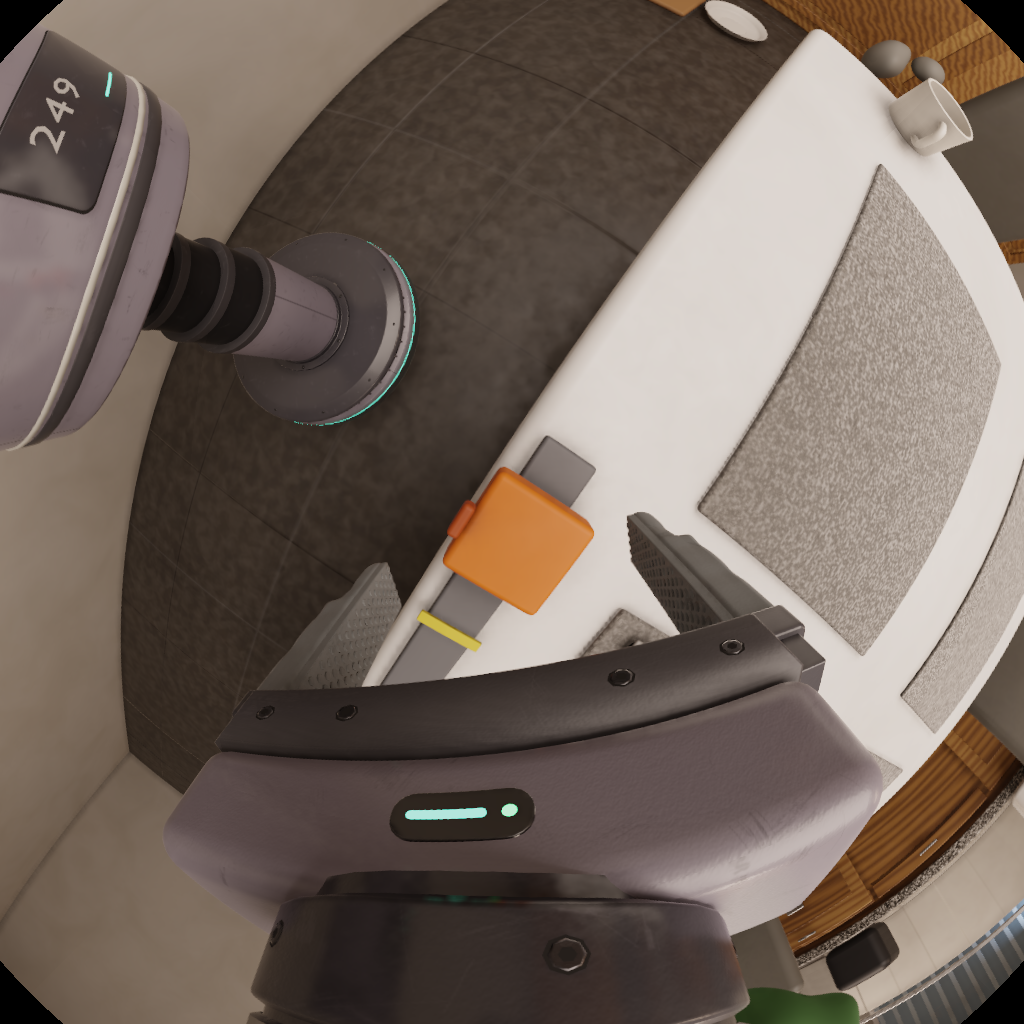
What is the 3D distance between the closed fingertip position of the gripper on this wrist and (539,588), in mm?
95

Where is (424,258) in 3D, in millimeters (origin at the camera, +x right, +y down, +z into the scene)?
(-224, -649, 897)

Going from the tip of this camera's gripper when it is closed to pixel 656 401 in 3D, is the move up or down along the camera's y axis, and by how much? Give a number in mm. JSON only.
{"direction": "up", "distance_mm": 106}

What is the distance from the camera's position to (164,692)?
4.296 ft

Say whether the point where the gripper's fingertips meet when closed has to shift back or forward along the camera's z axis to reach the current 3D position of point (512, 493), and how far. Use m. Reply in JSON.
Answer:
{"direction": "forward", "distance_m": 0.071}

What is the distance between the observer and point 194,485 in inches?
41.41

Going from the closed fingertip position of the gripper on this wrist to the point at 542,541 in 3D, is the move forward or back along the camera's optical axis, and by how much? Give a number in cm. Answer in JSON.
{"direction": "forward", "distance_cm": 7.9}

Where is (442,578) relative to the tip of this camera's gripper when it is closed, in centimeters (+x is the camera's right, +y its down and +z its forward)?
(-5.5, 3.0, 14.0)

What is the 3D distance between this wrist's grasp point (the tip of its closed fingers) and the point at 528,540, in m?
0.080

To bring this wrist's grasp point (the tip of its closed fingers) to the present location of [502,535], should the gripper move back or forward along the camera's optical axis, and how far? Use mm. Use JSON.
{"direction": "forward", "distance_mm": 78}

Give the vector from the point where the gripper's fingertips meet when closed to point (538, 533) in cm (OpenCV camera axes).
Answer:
(1.8, -1.0, 7.8)

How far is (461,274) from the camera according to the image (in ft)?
2.989

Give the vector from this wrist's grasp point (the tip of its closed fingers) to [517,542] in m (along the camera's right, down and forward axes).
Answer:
(0.005, -0.004, 0.080)

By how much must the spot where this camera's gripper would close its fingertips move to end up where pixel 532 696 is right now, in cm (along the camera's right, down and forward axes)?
(0.5, 0.7, -12.0)

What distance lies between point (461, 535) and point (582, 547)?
0.260 feet

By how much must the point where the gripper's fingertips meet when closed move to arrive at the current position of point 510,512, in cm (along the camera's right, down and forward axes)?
(0.0, -2.3, 7.4)

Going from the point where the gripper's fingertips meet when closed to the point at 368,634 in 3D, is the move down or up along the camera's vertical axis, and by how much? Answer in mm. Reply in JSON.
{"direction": "down", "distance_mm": 24}

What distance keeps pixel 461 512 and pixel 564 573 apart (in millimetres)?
81

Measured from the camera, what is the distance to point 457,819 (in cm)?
4.1

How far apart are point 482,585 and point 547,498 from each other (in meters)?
0.073
